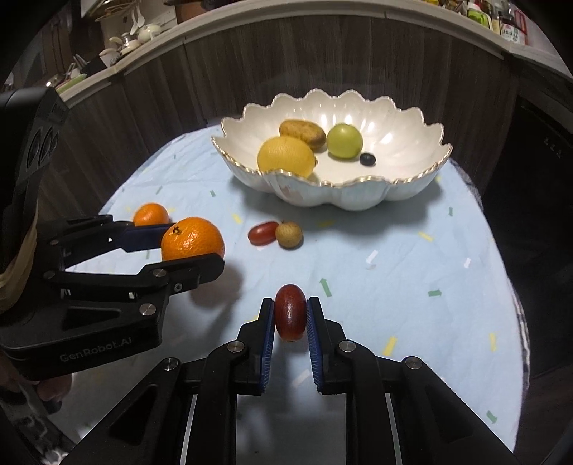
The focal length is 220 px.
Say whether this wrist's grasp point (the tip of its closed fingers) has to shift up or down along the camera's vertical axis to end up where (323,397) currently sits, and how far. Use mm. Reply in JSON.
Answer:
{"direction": "down", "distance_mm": 58}

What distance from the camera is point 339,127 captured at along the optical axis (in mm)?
243

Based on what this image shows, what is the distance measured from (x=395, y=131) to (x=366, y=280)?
0.24 metres

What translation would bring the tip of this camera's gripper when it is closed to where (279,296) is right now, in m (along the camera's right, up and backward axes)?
(-0.007, 0.009, 0.007)

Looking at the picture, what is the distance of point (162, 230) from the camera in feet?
0.47

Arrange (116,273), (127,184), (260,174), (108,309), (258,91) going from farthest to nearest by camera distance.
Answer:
1. (258,91)
2. (127,184)
3. (116,273)
4. (260,174)
5. (108,309)

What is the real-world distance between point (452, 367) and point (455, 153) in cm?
67.0

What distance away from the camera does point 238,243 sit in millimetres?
205

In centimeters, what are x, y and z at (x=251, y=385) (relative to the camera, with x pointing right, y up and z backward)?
(-1.3, -4.8, -6.4)

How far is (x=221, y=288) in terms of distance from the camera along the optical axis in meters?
0.17

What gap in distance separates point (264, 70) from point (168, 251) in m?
0.61

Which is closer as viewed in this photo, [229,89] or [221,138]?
[221,138]

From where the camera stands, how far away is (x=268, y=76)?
48.6 cm

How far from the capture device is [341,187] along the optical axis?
0.15 meters

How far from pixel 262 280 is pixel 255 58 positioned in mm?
619

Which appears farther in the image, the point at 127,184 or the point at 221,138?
the point at 127,184

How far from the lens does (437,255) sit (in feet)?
0.55

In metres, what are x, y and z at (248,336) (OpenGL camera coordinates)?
(-0.018, -0.038, -0.088)

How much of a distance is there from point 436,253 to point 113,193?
3.340ft

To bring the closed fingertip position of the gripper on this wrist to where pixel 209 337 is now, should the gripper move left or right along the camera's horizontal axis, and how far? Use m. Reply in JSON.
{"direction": "left", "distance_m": 0.061}

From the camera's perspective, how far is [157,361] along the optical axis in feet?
0.44

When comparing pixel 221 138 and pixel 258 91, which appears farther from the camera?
pixel 258 91

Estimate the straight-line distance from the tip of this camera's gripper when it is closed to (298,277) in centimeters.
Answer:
4.8

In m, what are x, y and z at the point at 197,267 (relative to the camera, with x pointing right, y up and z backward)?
(-0.052, -0.012, -0.118)

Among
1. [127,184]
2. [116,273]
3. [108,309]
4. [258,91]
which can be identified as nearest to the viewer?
[108,309]

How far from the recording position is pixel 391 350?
0.13 metres

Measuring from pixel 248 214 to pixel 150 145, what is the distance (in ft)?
2.95
